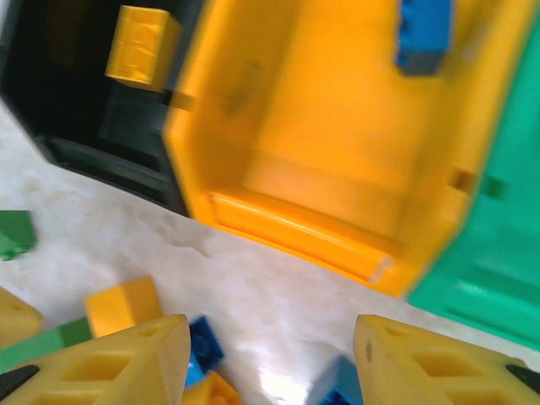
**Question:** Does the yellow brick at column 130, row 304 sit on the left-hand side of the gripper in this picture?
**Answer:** Yes.

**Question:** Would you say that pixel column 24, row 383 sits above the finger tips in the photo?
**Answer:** No.

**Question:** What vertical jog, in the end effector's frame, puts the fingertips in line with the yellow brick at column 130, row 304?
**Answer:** 74 mm down.

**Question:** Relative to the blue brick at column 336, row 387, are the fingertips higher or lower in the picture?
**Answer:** Higher.

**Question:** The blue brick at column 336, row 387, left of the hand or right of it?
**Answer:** Right.

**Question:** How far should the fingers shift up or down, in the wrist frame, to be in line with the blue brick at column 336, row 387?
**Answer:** 76 mm down.

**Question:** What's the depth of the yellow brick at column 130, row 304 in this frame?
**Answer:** 208 mm.

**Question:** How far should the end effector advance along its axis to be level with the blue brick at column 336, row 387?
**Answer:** 37 mm.

